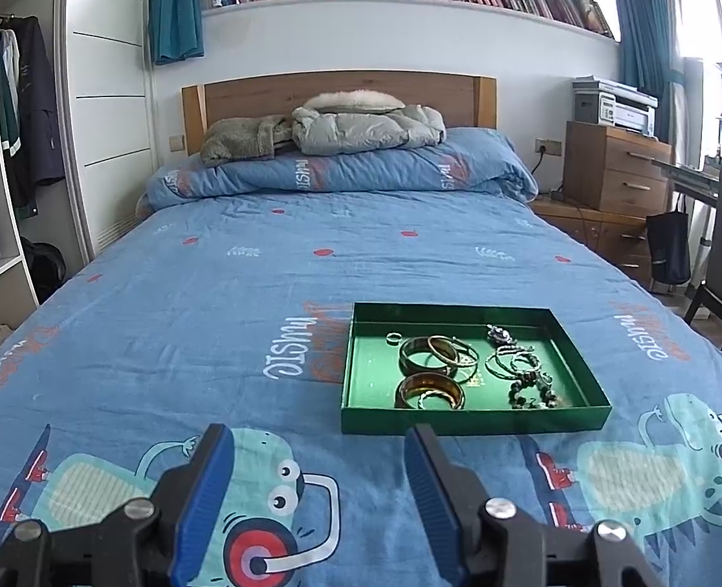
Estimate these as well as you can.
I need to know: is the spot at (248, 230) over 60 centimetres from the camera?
yes
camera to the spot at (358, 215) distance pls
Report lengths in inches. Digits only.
45.4
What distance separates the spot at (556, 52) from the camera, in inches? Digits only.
67.2
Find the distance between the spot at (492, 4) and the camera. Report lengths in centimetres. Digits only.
161.2
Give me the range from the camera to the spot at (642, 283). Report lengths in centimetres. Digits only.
183.4
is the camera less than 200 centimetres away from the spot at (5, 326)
yes
